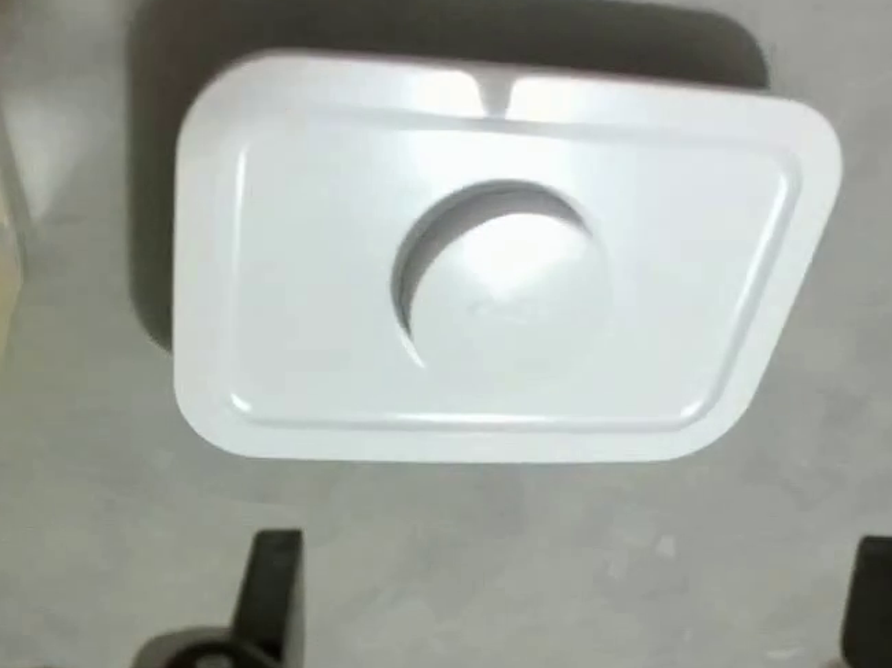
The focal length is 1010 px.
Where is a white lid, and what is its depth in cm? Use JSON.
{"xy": [496, 244], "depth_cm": 24.6}
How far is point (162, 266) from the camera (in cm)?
26.7
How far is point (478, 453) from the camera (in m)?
0.309
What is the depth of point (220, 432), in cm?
29.5
